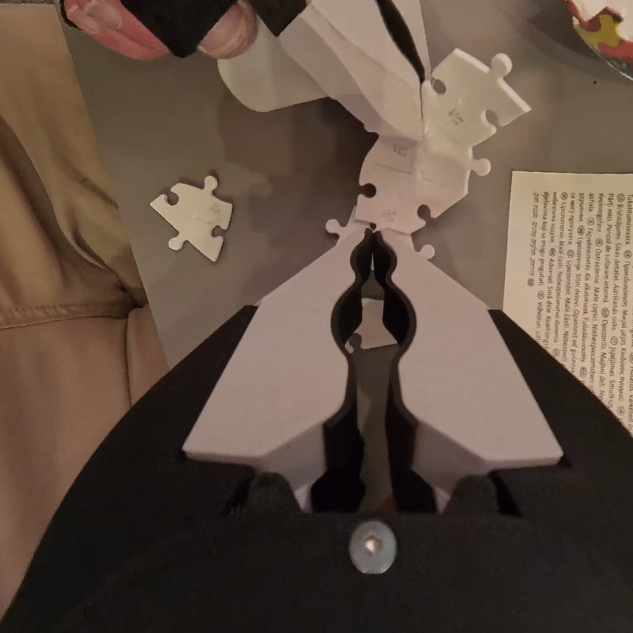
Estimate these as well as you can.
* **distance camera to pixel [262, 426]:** 7.3 cm
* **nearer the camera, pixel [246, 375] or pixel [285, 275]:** pixel [246, 375]
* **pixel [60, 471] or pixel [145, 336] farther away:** pixel [145, 336]
